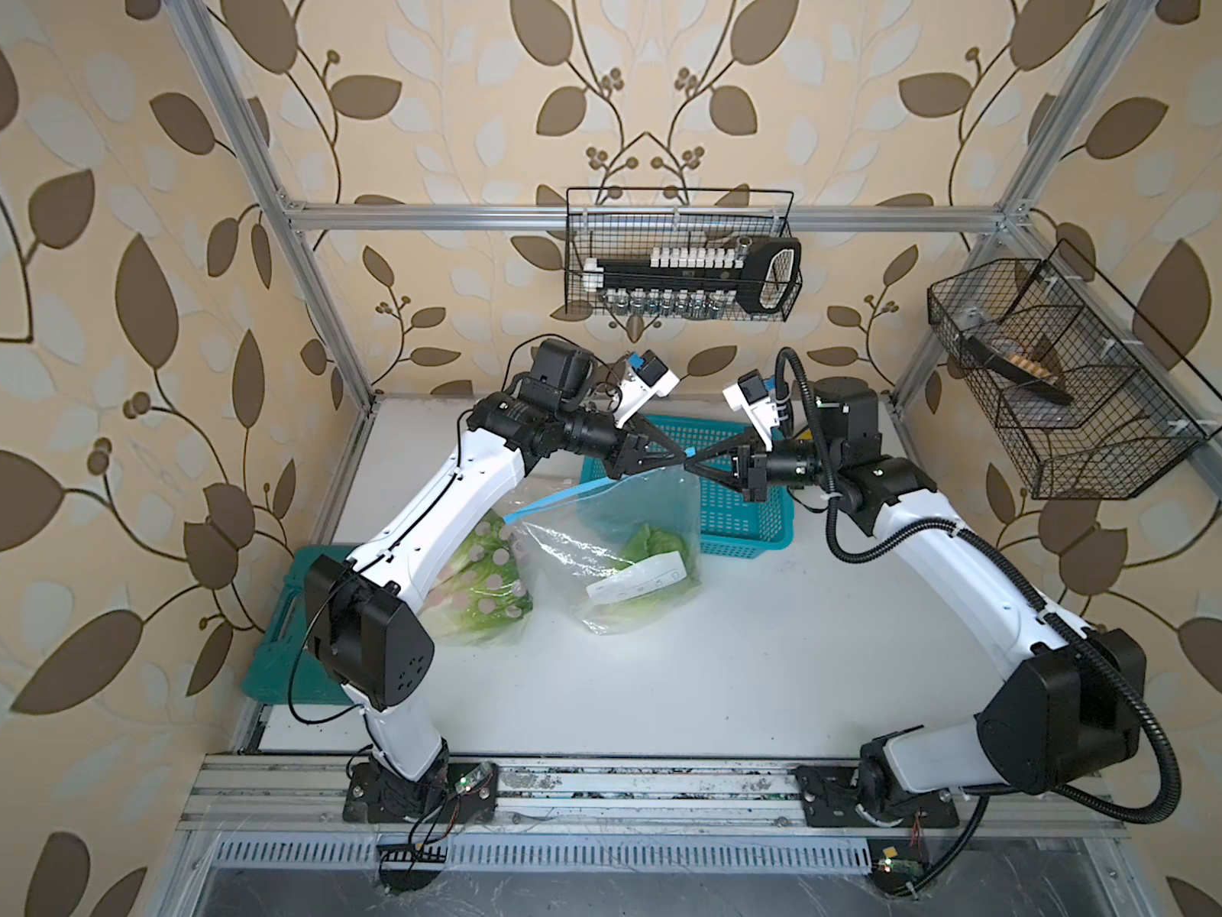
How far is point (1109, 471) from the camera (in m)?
0.72
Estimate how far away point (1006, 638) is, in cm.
45.1
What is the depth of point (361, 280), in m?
1.05
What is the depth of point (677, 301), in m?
0.90
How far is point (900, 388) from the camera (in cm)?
122.7
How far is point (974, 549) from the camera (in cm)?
50.0
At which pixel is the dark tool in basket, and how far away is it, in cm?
(1044, 389), 76.4 cm
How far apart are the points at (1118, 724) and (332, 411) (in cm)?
124.3
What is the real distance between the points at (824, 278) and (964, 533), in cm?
66.8
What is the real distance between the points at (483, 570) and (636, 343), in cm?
56.2
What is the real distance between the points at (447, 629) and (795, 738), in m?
0.53
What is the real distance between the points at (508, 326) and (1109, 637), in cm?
98.6
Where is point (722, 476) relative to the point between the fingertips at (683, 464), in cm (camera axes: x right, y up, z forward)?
4.9, -1.5, -0.7
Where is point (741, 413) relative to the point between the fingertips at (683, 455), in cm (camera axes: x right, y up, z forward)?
6.0, 5.0, -5.2
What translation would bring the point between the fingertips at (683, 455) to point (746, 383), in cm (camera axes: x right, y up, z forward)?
6.3, 8.4, -6.0
